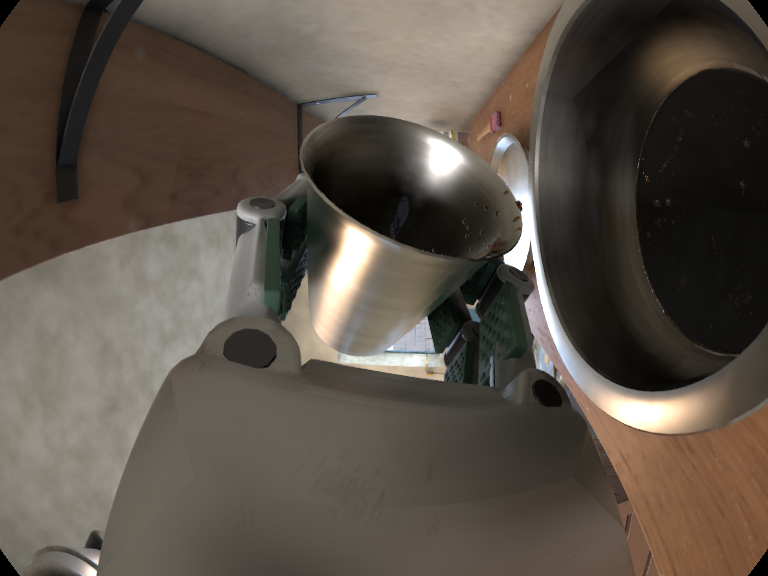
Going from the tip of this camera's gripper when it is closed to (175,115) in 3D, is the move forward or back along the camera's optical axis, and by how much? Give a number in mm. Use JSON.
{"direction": "forward", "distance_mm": 90}

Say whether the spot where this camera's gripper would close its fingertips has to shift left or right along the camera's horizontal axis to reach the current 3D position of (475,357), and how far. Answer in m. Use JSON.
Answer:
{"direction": "right", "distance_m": 0.037}

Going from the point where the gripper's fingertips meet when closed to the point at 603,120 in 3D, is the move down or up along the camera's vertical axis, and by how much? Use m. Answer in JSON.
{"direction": "up", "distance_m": 0.085}

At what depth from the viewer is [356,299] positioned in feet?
0.298

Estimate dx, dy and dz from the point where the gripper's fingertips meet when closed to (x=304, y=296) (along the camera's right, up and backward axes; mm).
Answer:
(-827, -104, -2711)

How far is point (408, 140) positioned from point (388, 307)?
2.81 inches

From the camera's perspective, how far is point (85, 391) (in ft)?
2.401

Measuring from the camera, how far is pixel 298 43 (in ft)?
0.895

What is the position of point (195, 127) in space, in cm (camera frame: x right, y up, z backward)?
(-23.9, 20.4, -25.7)

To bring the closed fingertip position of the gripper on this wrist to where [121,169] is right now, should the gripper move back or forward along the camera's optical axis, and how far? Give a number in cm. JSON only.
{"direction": "forward", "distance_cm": 3.8}

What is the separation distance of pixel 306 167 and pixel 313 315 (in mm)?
80

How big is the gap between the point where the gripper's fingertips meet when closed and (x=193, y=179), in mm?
303

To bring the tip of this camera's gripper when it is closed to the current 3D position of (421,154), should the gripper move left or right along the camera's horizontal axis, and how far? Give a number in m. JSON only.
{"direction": "right", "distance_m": 0.019}

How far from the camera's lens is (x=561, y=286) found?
131 millimetres

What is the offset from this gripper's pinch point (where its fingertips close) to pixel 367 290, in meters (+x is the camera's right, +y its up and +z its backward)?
(-0.003, -0.016, 0.044)

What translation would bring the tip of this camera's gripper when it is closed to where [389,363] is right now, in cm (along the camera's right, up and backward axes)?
(6.3, -85.4, -290.4)

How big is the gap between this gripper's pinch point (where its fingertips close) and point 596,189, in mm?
146

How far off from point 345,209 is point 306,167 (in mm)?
61

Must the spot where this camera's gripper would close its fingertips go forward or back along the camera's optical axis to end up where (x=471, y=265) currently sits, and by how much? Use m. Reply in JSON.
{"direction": "back", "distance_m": 0.055}

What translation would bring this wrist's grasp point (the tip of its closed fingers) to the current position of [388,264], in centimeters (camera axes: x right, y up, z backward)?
(0.3, -0.9, 5.7)
